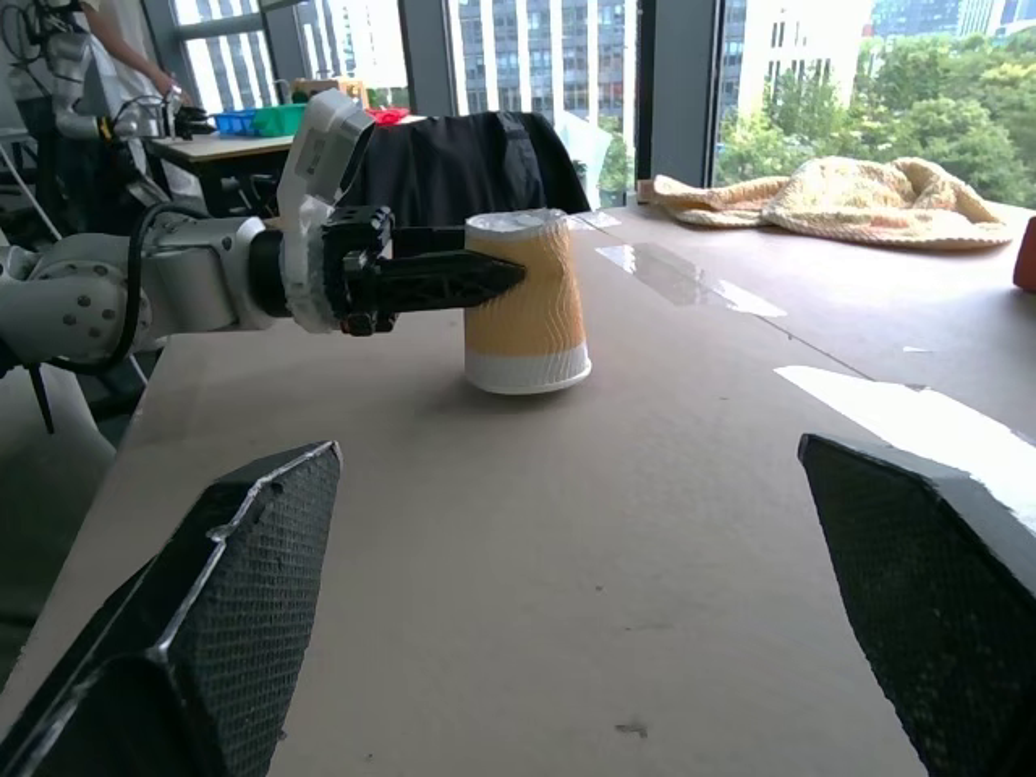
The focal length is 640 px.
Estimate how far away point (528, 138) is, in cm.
101.8
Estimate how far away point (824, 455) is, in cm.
9.4
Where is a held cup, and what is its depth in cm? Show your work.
Location: (522, 300)
Endpoints: (516, 211), (530, 393)
Apparent size = √((530 - 516)² + (393 - 211)²) = 183 px
True size ≈ 10.3 cm
Depth = focal length · true size / apparent size = 640 · 10.3 / 183 = 36.0 cm
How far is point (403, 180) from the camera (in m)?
1.008
